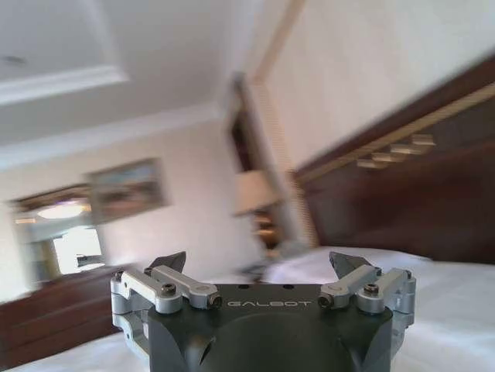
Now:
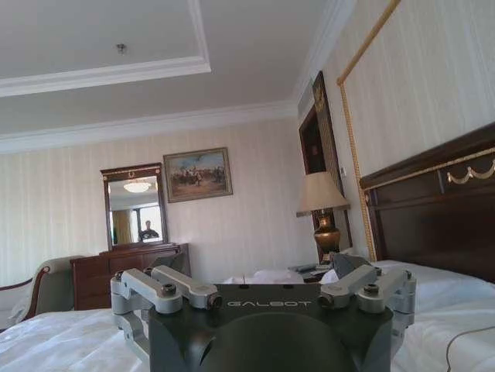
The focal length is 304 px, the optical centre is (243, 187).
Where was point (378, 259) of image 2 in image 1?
[318, 246]
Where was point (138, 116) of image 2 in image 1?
[50, 135]
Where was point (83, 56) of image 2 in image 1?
out of view
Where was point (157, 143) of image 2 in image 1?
[77, 162]
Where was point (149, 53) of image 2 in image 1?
[51, 64]
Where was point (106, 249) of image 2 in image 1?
[31, 287]
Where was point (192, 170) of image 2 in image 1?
[122, 186]
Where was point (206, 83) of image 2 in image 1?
[122, 92]
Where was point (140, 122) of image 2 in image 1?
[53, 142]
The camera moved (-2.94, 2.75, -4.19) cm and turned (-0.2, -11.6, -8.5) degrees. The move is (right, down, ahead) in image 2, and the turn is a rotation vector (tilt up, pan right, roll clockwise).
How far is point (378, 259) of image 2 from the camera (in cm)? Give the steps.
Match in image 1: (318, 246)
Lens distortion: small
Without the rotation = (318, 246) rotated by (0.2, 11.6, 8.5) degrees = (377, 265)
Disparity in y = 265 − 259 = 6 px, too small to triangulate
Estimated depth ≈ 186.1 cm
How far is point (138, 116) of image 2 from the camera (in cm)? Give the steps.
Match in image 1: (50, 135)
Lens distortion: small
Without the rotation = (50, 135) rotated by (0.2, 11.6, 8.5) degrees = (136, 118)
Disparity in x = 136 − 138 = -2 px, too small to triangulate
Estimated depth ≈ 369.2 cm
